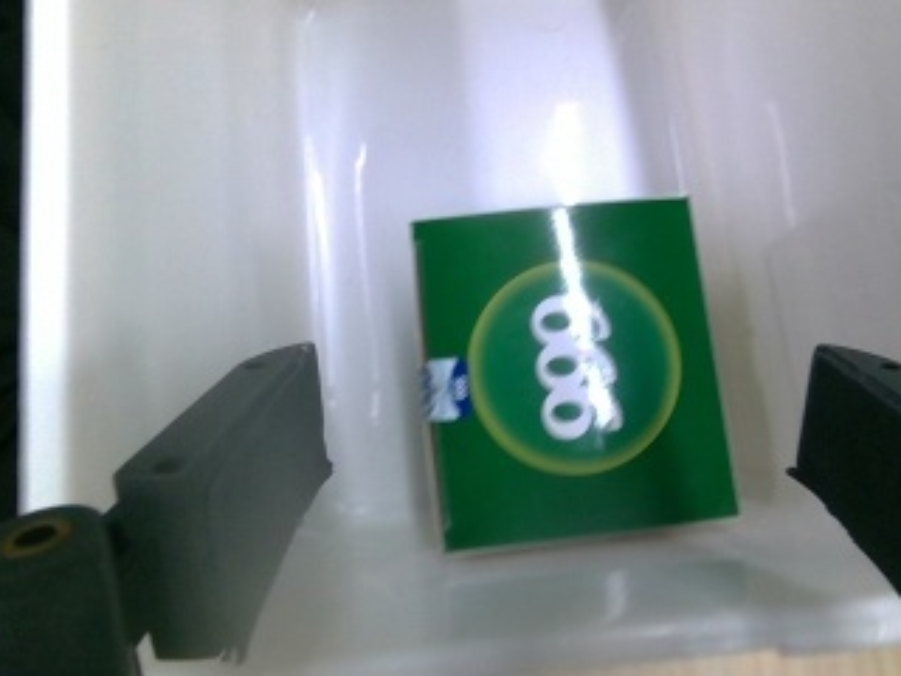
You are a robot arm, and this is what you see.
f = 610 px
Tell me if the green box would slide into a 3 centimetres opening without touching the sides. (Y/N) N
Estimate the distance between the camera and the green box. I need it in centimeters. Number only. 15.1
